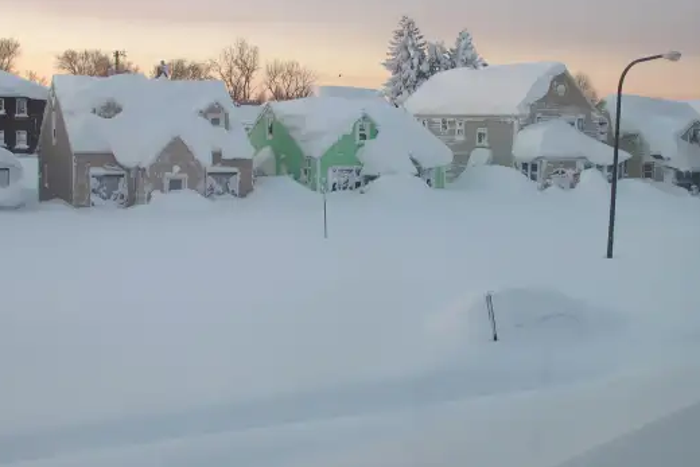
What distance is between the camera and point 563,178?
42.1 metres

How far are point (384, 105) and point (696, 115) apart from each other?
1908 cm

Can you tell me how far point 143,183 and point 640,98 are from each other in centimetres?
3123

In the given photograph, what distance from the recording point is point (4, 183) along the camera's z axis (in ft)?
122

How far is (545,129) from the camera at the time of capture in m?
42.3

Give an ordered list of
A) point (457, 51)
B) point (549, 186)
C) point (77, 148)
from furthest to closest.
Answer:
point (457, 51) → point (549, 186) → point (77, 148)

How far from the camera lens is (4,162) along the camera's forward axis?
1261 inches

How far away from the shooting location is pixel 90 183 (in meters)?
32.4

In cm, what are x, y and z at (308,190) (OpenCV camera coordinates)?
(-190, -199, 3682)

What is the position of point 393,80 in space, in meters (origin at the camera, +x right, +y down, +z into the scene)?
(3.34, -11.71, 60.35)

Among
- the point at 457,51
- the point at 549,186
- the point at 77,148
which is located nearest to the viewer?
the point at 77,148

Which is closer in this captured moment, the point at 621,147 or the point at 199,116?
the point at 199,116

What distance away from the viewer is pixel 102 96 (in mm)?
34244

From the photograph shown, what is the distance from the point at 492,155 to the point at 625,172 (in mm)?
8200

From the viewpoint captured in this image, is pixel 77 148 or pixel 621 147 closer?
pixel 77 148

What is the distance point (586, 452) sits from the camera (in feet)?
24.8

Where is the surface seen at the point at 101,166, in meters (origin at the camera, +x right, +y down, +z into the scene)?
(-10.13, -2.75, 32.58)

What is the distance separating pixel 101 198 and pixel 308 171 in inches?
393

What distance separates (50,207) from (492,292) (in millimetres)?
22812

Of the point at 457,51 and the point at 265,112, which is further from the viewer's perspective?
the point at 457,51

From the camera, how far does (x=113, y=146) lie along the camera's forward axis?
3259 cm

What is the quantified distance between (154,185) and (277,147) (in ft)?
30.5

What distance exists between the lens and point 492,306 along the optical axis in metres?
13.8
